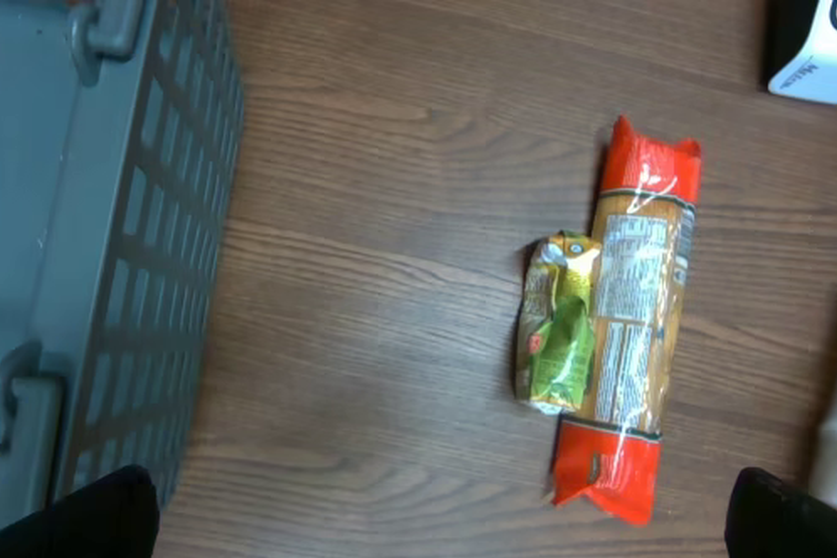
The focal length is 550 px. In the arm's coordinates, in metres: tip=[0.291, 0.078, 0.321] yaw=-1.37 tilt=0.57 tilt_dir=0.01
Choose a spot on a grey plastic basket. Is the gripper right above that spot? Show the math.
Grey plastic basket: at (59, 320)
Spot straight below the gripper: (379, 391)
Error right in the image ≈ -0.111 m
Error up in the image ≈ 0.036 m
Image right, in the arm's axes = (cos(yaw), sin(yaw)) = (cos(-1.37), sin(-1.37)) = (0.199, -0.980)
Image up, in the arm's axes = (-sin(yaw), cos(yaw)) = (0.980, 0.199)
Move = error right * image right + error up * image up = -0.111 * (0.199, -0.980) + 0.036 * (0.980, 0.199) = (0.013, 0.116) m
Goal = tip + move = (0.291, 0.078) + (0.013, 0.116) = (0.304, 0.194) m
Length of the move = sqrt(0.013^2 + 0.116^2) = 0.117 m
Lined up (within 0.02 m)? 0.117 >= 0.02, so no
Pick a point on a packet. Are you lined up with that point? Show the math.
Packet: at (642, 226)
Spot straight below the gripper: (379, 391)
Error right in the image ≈ 0.195 m
Error up in the image ≈ 0.129 m
Image right, in the arm's axes = (cos(yaw), sin(yaw)) = (cos(-1.37), sin(-1.37)) = (0.199, -0.980)
Image up, in the arm's axes = (-sin(yaw), cos(yaw)) = (0.980, 0.199)
Move = error right * image right + error up * image up = 0.195 * (0.199, -0.980) + 0.129 * (0.980, 0.199) = (0.165, -0.165) m
Goal = tip + move = (0.291, 0.078) + (0.165, -0.165) = (0.456, -0.087) m
Length of the move = sqrt(0.165^2 + (-0.165)^2) = 0.233 m
Lined up (within 0.02 m)? 0.233 >= 0.02, so no
